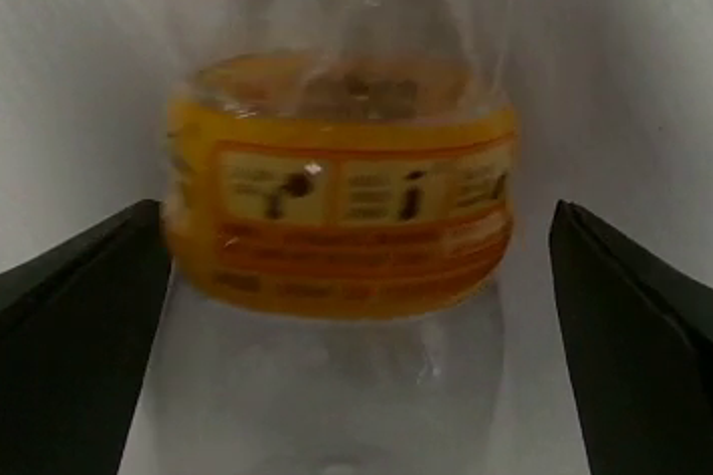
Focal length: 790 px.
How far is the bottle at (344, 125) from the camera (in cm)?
11.2
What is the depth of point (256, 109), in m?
0.105
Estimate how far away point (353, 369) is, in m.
0.168
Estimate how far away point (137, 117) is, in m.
0.159
